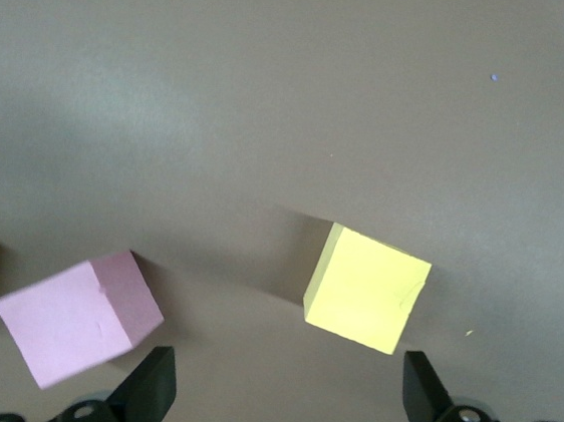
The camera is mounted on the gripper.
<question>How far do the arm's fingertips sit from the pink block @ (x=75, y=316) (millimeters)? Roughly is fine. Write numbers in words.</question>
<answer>one hundred fifty-one millimetres</answer>
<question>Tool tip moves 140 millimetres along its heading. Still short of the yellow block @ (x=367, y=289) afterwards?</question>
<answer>no</answer>
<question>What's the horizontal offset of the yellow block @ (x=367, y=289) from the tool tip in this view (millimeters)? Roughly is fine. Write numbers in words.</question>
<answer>forty-three millimetres to the right</answer>
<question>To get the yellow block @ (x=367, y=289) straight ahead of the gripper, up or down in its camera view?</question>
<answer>up</answer>
